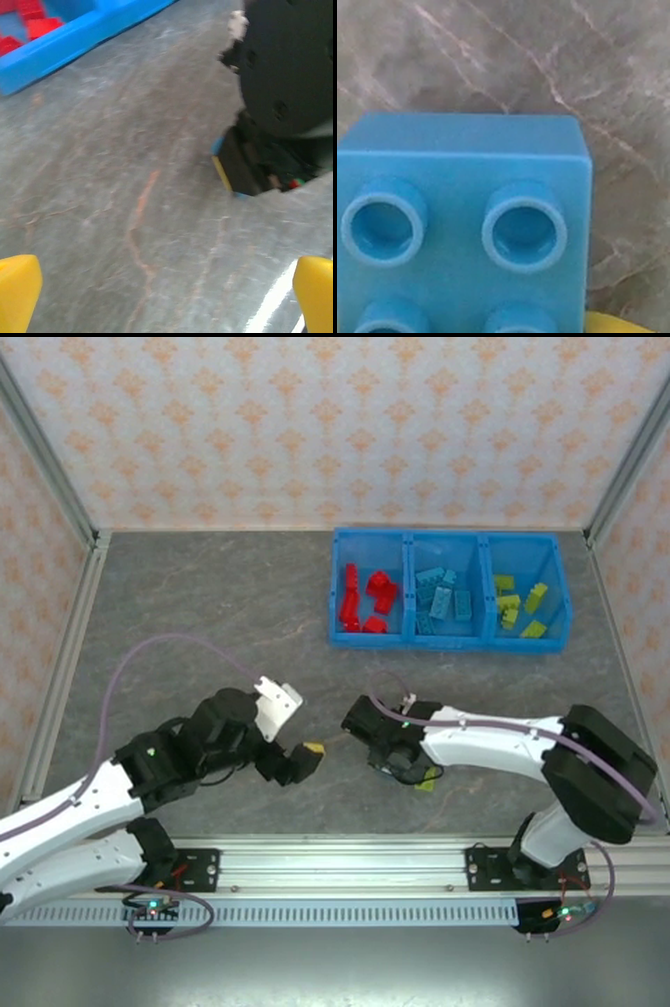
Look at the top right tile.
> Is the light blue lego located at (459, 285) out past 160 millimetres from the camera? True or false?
False.
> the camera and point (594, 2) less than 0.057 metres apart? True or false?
False.
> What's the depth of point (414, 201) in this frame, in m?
About 0.073 metres.
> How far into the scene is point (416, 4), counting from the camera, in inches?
About 3.8 inches.
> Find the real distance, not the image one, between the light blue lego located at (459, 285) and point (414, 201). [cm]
About 1.3 centimetres.
